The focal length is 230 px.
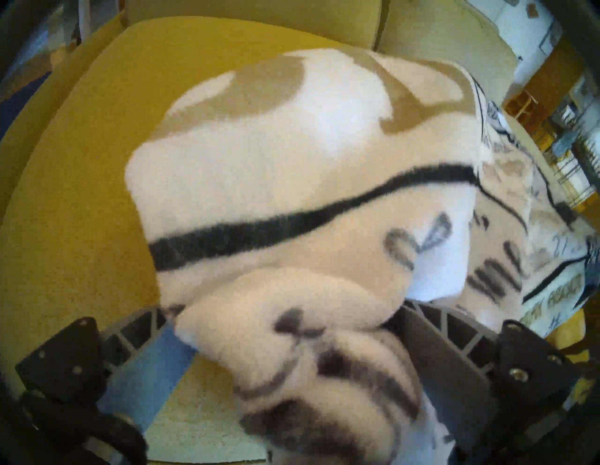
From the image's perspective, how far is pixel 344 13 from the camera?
45.9 cm

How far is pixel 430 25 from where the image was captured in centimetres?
50.0

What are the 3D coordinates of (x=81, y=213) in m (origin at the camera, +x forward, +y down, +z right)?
(0.150, -0.015, -0.171)

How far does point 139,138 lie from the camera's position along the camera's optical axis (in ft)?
0.632

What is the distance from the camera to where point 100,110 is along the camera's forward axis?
201 mm

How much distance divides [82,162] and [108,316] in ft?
0.472

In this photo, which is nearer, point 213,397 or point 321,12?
point 213,397

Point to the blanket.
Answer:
[302,182]

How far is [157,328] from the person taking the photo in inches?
2.85

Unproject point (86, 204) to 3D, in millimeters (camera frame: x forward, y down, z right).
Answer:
(154, -23, -170)

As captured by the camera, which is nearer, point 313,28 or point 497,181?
point 497,181

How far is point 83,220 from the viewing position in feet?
0.488

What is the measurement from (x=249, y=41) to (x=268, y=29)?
0.308 feet

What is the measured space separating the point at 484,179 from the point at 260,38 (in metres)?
0.422

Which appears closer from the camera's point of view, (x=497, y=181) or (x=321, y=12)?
(x=497, y=181)

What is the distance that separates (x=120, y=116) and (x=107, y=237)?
0.466ft

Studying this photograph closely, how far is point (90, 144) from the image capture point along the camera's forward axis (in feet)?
0.585

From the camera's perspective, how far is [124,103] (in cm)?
21.1
